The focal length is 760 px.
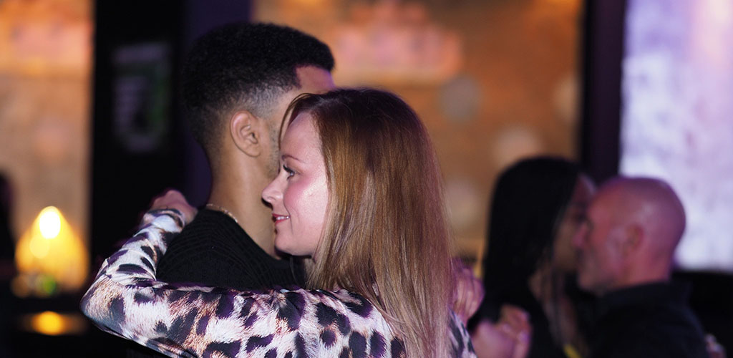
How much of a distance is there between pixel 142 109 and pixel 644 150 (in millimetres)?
2878

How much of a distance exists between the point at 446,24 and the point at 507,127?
99 cm

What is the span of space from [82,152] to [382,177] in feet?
19.7

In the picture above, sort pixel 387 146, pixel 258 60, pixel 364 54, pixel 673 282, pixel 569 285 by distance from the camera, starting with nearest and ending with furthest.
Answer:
1. pixel 387 146
2. pixel 258 60
3. pixel 673 282
4. pixel 569 285
5. pixel 364 54

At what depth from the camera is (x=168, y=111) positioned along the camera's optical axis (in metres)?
4.13

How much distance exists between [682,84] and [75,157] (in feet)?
16.7

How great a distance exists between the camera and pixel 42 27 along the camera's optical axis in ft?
22.3

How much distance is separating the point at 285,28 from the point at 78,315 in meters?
3.88

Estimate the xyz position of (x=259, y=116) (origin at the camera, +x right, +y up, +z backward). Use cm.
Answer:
(-25, 15, -177)

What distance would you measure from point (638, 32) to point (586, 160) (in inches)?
31.1

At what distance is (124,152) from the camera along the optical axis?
446 cm

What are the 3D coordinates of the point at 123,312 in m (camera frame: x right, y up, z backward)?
(-0.42, -0.23, -1.33)

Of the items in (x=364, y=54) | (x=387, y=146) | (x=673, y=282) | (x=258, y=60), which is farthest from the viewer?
(x=364, y=54)

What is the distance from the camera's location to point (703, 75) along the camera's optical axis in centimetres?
421

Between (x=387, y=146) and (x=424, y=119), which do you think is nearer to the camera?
(x=387, y=146)

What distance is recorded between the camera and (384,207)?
55.1 inches

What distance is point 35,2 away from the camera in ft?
22.2

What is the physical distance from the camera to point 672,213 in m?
2.67

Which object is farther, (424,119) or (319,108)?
(424,119)

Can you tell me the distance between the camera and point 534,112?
6191 millimetres

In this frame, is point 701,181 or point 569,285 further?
point 701,181

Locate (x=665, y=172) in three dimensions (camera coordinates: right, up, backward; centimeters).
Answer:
(167, 4, -423)

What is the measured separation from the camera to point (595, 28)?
4.49 meters
